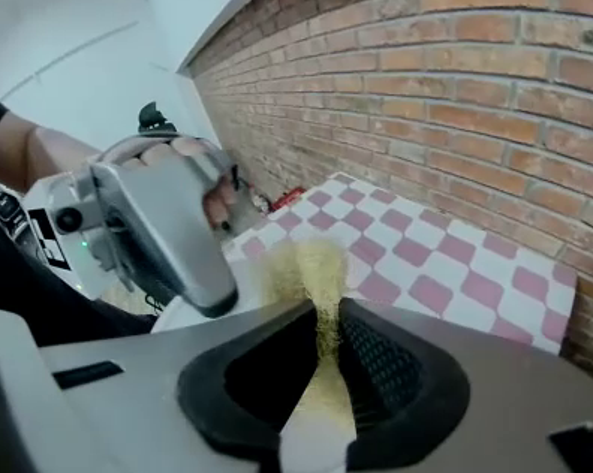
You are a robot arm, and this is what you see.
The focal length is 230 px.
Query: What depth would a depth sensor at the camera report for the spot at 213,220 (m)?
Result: Around 0.138 m
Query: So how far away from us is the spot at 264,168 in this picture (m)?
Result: Around 1.645 m
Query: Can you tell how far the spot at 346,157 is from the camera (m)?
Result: Around 0.752 m
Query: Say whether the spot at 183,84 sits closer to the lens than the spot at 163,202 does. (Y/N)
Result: N
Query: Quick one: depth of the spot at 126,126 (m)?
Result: Around 2.066 m
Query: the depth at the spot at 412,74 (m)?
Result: Around 0.362 m
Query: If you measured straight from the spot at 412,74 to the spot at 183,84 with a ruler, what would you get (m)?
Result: Around 2.690 m
